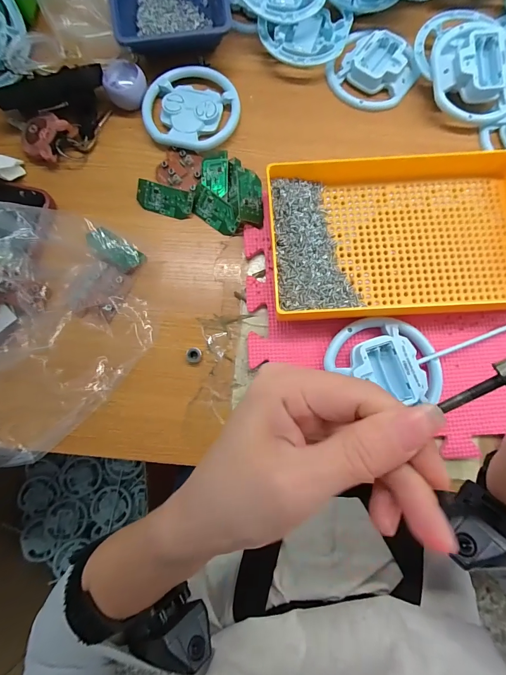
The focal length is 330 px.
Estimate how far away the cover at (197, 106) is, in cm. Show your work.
Edges: (141, 109), (240, 109)
True span ≈ 10.8 cm
Span in pixels = 240 − 141 = 99 px
Depth = focal length × true span ÷ span in pixels = 330 × 10.8 ÷ 99 = 36.0 cm
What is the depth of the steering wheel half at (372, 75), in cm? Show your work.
Edges: (325, 71), (418, 71)
True span ≈ 10.3 cm
Span in pixels = 418 − 325 = 93 px
Depth = focal length × true span ÷ span in pixels = 330 × 10.3 ÷ 93 = 36.5 cm
